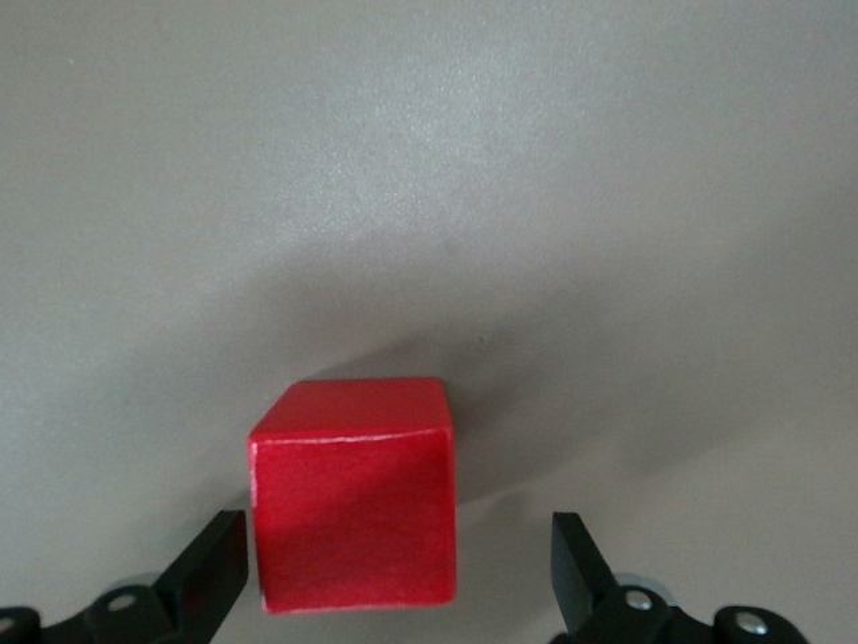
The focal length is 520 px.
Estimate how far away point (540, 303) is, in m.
0.164
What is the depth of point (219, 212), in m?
0.154
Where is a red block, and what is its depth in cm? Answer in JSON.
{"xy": [353, 490], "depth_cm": 11.9}
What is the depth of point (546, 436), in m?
0.171
